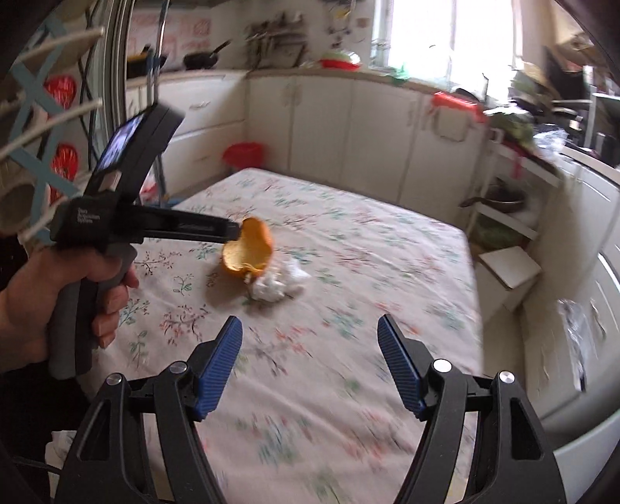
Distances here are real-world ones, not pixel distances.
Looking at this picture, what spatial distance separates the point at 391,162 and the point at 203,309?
1.222m

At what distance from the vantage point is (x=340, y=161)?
1.301m

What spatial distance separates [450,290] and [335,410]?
20.9cm

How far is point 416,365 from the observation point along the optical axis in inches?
2.96

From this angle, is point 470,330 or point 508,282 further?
point 508,282

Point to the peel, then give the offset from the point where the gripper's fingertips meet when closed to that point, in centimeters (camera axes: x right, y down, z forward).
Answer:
[248,250], offset (-7.3, -4.8, 14.4)

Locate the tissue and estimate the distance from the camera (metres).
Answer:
[277,283], 0.236 metres

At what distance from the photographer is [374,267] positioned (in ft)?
0.967

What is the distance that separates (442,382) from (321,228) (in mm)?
307

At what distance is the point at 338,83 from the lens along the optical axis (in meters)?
1.027

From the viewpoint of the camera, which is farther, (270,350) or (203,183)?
(203,183)

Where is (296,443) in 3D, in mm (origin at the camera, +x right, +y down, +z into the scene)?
(-10, 130, 133)

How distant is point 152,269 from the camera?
0.254 metres

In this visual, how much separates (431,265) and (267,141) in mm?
1448

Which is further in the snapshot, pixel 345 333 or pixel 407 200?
pixel 407 200

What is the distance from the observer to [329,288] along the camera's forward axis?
26.3 cm

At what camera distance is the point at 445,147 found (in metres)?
0.950

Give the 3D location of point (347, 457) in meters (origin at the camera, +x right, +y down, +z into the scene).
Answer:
(0.026, 0.139, 0.124)

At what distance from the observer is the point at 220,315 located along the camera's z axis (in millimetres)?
219
